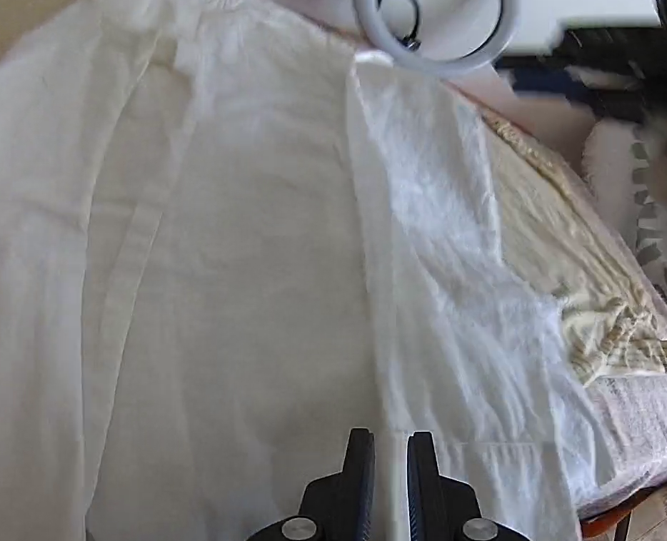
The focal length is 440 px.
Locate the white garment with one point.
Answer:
(189, 282)

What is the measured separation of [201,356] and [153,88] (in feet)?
0.588

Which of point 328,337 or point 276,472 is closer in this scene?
point 276,472

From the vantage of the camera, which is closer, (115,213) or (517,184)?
(115,213)

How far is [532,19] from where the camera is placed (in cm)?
60.7

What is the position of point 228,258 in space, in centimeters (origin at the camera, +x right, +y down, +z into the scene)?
(-4.8, -0.6, 19.7)

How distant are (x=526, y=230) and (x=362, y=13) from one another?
1.270 ft

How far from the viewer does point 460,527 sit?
0.071 metres

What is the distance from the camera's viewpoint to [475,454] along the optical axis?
16.7cm

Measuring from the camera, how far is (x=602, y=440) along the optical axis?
0.213 m

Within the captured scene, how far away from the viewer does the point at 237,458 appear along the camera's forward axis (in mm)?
141

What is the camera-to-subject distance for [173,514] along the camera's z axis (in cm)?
12.0

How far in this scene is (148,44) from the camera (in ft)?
0.850

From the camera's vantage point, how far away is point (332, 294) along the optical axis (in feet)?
0.677

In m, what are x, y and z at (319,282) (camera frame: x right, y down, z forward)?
(-0.007, 0.006, 0.209)

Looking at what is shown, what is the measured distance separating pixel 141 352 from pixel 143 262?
0.042 meters

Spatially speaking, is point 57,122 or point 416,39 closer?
point 57,122

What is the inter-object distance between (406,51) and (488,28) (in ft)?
0.562
